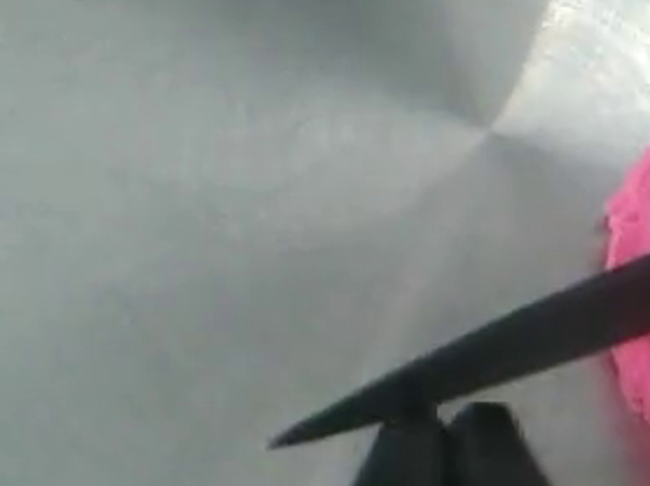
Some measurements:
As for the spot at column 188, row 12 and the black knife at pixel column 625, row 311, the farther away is the spot at column 188, row 12.
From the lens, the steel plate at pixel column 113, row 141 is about 16.7 centimeters away.
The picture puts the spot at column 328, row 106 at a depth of 17.0 centimeters.
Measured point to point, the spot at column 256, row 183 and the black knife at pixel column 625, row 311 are 5.7 centimeters apart.
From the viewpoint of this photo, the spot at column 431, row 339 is 14.6 centimeters away.
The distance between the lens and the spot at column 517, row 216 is 15.7 centimeters.
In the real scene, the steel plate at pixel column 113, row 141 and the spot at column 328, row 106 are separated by 3.1 centimeters, point to point.
